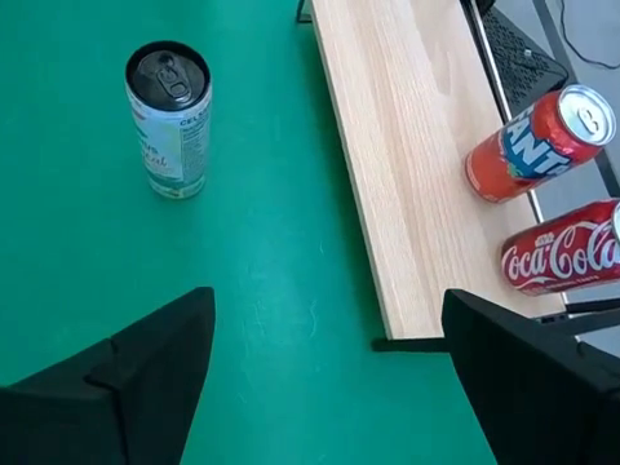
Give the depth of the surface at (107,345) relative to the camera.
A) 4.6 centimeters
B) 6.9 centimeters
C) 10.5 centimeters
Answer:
B) 6.9 centimeters
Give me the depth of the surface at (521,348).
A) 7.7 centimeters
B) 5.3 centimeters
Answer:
A) 7.7 centimeters
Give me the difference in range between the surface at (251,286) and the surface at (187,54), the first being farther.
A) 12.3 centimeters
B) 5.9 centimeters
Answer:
A) 12.3 centimeters
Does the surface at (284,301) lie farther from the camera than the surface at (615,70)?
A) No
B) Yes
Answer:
A) No
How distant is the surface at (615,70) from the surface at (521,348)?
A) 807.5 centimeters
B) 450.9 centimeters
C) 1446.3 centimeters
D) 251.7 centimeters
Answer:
D) 251.7 centimeters
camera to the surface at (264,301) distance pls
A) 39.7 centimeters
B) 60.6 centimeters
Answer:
A) 39.7 centimeters
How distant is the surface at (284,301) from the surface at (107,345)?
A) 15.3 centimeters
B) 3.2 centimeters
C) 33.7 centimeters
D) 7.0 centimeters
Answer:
C) 33.7 centimeters
